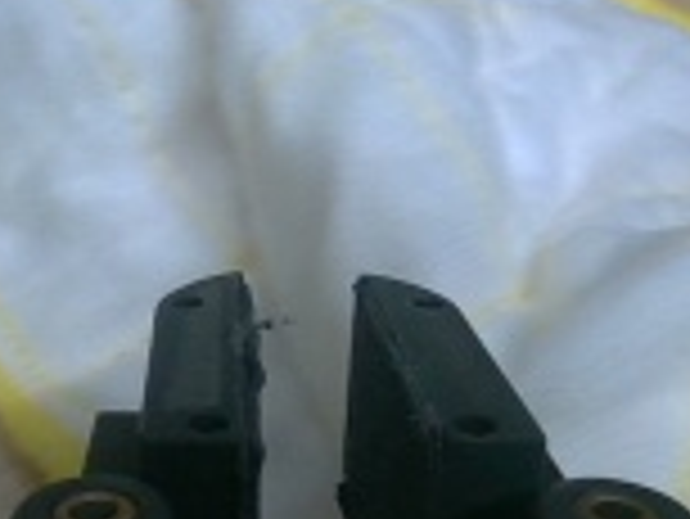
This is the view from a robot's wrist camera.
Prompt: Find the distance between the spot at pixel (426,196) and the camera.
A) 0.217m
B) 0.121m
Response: B)

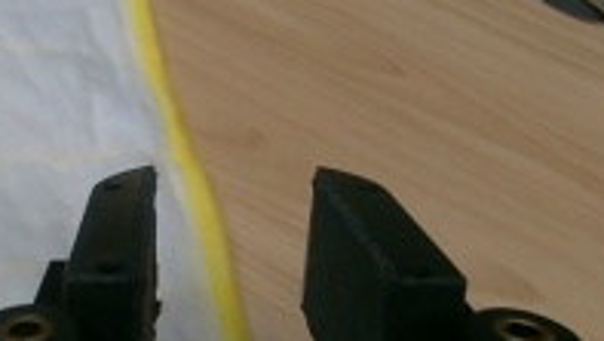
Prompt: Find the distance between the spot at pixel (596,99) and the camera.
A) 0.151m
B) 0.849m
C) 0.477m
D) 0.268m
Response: D)

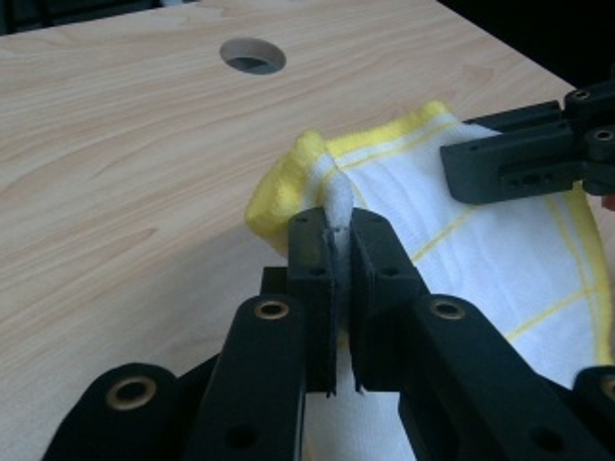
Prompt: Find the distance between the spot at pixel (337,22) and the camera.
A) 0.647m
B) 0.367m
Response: B)

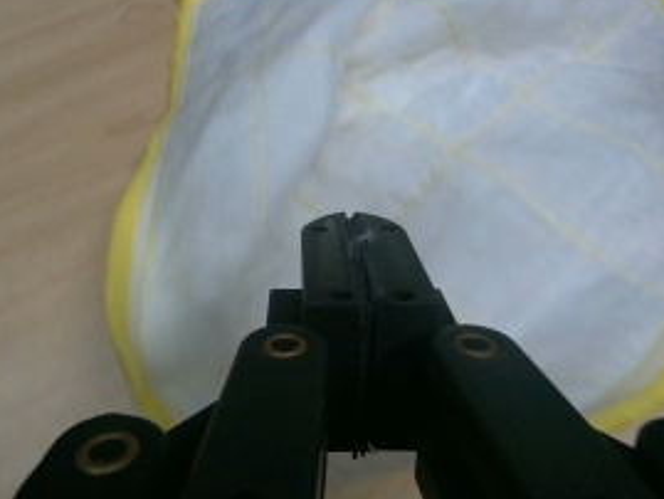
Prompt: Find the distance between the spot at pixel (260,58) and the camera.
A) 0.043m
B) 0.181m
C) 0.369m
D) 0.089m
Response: B)

